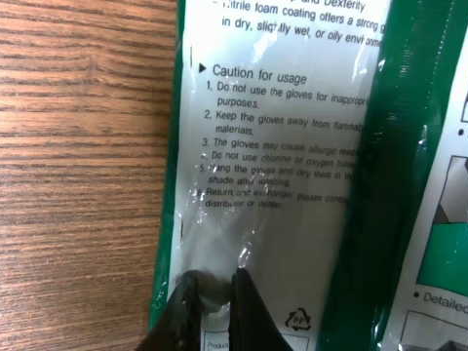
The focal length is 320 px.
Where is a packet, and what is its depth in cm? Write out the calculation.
Pixel: (276, 58)
Edge pixels: (169, 159), (351, 176)
Size in the image = sqrt((351 - 169)^2 + (176 - 159)^2) = 183 px
Real size: about 5.4 cm
Distance = focal length * real size / size in the image = 320 * 5.4 / 183 = 9.4 cm
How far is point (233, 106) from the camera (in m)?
0.088
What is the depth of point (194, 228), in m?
0.094
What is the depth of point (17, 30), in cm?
7.3
